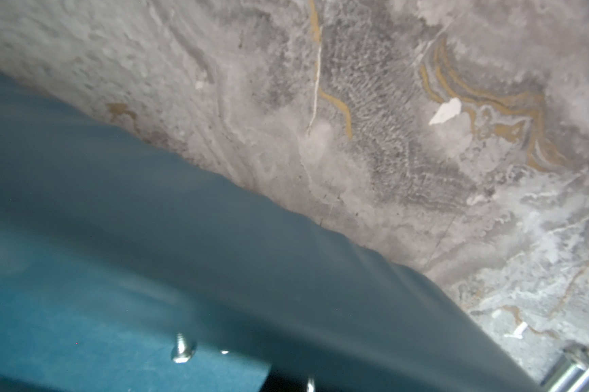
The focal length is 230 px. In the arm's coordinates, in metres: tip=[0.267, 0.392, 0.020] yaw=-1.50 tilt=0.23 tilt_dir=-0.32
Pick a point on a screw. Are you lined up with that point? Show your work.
Screw: at (180, 354)
Where the gripper would land: (314, 299)
Gap right in the image ≈ -0.060 m
Gap up in the image ≈ -0.020 m
Image right, in the arm's axes = (cos(yaw), sin(yaw)) = (cos(-1.50), sin(-1.50)) = (0.071, -0.997)
Image up, in the arm's axes = (-sin(yaw), cos(yaw)) = (0.997, 0.071)
Move = gap right × image right + gap up × image up = -0.060 × (0.071, -0.997) + (-0.020) × (0.997, 0.071) = (-0.024, 0.058) m
Target = tip + move = (0.267, 0.392) + (-0.024, 0.058) = (0.243, 0.450) m
Distance to move = √((-0.024)² + 0.058²) = 0.063 m
Lined up (within 0.02 m)? 0.063 ≥ 0.02, so no
